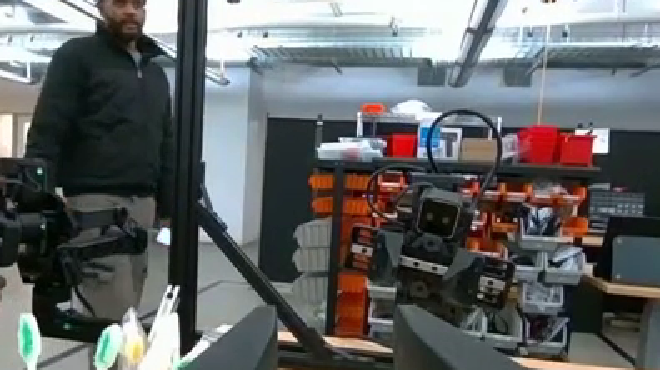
<question>Operator check: the toothbrush at [30, 340] left or right of TCP?</question>
<answer>left</answer>
<question>How far must the end effector move forward until its tips are level with the toothbrush at [30, 340], in cm? Just the number.</question>
<answer>22.3</answer>
<question>Please tell me if, in the camera image, the end effector must shift up or down to be aimed at the toothbrush at [30, 340].</question>
<answer>down</answer>
